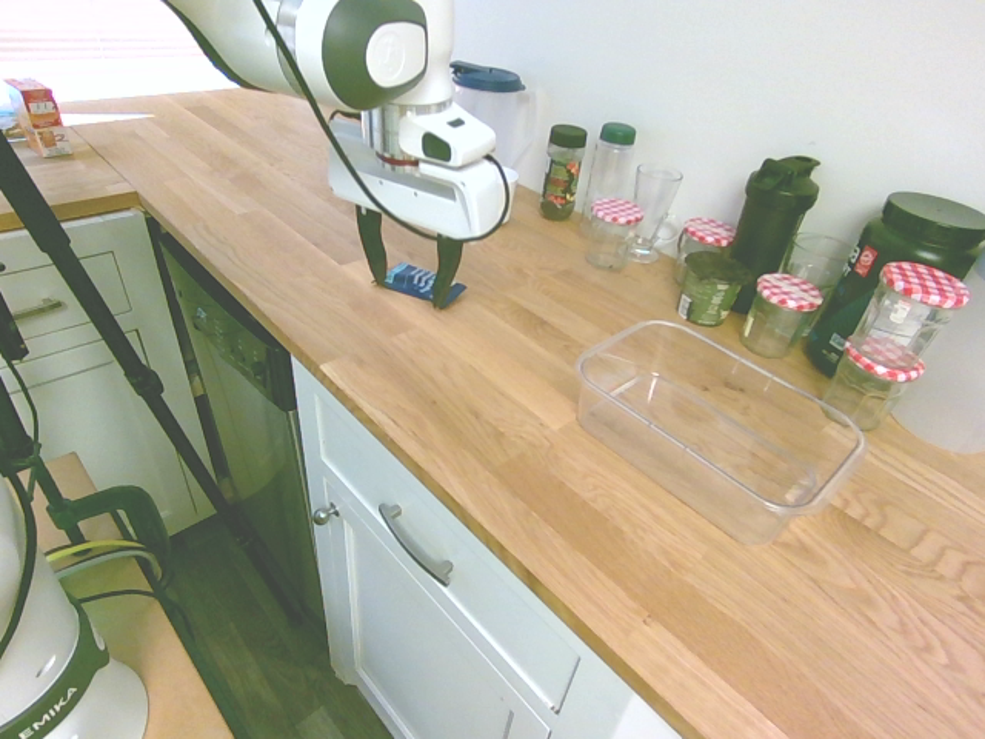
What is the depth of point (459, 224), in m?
0.60
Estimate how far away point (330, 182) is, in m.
0.66
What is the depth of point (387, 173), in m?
0.62
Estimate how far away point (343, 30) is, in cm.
42.8
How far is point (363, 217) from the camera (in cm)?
67.1
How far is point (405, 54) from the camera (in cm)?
47.0
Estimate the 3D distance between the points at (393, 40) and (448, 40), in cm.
9.5
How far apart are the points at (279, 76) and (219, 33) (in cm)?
5.4
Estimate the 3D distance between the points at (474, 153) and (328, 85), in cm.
14.6
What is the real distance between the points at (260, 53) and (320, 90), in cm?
5.4
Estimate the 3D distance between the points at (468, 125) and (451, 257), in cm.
13.8
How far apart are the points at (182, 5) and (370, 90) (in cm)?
14.7
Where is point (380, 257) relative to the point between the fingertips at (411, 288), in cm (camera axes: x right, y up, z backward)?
-3.5, 3.5, 0.7
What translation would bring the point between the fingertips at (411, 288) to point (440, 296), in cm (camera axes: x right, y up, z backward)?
3.7, -1.3, 3.2
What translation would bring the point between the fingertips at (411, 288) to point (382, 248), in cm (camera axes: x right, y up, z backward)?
-3.2, 4.5, 1.1
